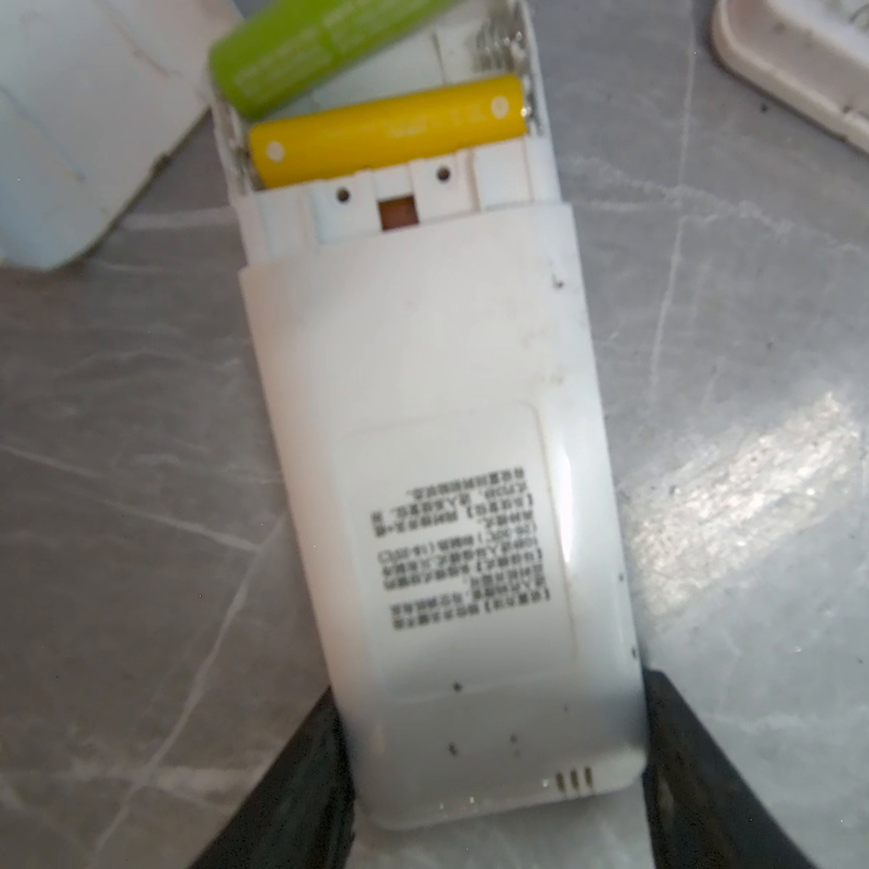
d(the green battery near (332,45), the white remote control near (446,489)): 2.6 inches
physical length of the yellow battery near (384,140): 1.7 inches
